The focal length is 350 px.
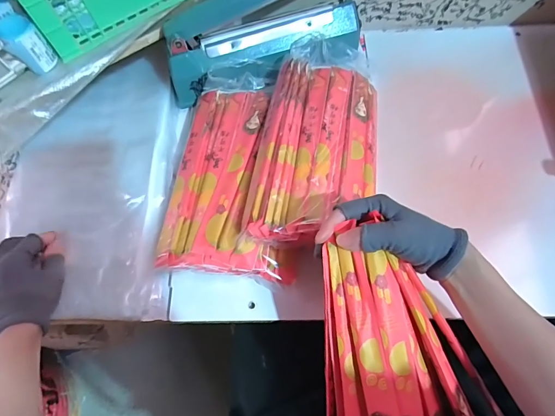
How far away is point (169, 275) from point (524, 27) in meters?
0.721

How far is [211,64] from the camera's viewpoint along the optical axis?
1.682 ft

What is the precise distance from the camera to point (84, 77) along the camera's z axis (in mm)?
467

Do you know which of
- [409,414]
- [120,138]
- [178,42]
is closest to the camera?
[409,414]

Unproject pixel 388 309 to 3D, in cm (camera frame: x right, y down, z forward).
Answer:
(10.5, 9.5, 32.6)

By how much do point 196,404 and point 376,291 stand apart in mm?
679

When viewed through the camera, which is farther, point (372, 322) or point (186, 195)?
point (186, 195)

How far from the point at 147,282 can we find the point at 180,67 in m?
0.308

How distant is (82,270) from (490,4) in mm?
759

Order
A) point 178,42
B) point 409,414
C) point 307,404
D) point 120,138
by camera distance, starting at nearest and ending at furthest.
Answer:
point 409,414
point 307,404
point 178,42
point 120,138

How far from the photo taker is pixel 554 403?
0.280 m

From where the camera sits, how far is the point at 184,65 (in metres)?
0.506

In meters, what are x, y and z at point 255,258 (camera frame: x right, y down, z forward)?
(-0.026, 0.061, 0.414)

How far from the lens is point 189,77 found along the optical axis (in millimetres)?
517

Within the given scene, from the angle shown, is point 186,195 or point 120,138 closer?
point 186,195

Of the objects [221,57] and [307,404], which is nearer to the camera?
[307,404]

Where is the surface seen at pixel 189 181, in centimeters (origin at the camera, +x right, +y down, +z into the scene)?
(-11.7, -3.5, 46.6)

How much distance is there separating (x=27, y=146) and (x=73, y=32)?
186 millimetres

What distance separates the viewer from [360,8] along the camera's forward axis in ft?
1.932

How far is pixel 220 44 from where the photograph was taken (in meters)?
0.510

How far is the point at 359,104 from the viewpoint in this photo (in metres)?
0.498

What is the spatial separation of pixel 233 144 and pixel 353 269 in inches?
9.81

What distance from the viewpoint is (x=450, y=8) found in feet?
1.937
